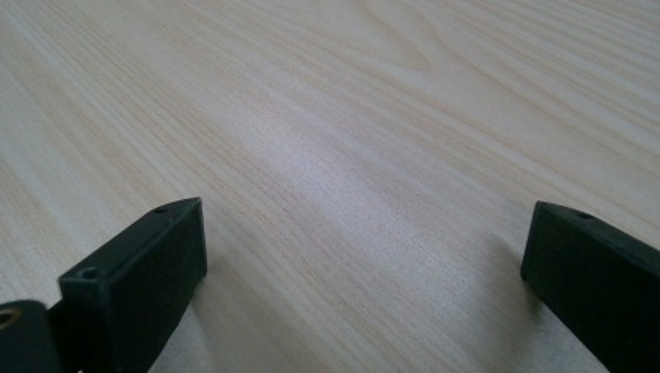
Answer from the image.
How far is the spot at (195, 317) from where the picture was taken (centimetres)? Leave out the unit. 9.2
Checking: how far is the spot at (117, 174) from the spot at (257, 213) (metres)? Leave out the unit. 0.050
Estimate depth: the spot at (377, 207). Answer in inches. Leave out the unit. 4.2
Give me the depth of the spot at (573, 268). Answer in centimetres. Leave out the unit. 7.0
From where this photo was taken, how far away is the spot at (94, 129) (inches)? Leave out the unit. 4.8
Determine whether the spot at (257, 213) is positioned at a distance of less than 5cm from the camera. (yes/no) No.
